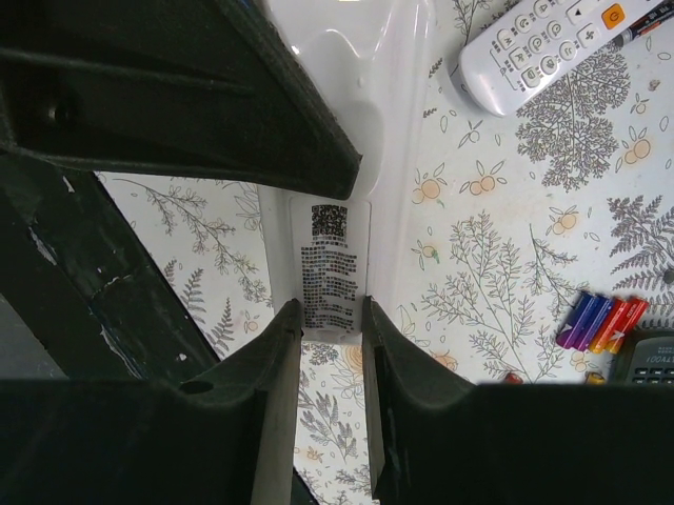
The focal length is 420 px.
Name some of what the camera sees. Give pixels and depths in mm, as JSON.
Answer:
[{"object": "orange button", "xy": [613, 16], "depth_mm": 214}, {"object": "printed label", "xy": [332, 268], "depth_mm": 137}]

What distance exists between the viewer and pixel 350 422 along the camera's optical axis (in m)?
0.33

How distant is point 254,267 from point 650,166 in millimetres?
267

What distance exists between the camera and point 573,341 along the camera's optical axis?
0.29 metres

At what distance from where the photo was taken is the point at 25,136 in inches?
3.55

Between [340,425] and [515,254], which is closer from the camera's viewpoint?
[515,254]

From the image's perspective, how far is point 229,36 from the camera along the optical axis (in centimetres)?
8.7

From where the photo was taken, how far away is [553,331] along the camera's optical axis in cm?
29.8

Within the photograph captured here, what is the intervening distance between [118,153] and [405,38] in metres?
0.07

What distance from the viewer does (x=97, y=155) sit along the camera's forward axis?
97 millimetres

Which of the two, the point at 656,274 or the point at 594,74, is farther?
the point at 656,274

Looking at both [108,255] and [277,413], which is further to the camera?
[108,255]

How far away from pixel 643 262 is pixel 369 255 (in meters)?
0.25

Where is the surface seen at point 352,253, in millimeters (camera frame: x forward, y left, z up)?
(133, -5, 1)

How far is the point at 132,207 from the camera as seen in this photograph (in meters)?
0.28

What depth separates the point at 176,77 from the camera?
0.294ft

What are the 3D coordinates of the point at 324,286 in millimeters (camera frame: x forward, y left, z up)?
(142, 4, -10)

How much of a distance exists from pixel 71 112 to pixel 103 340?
27.0cm
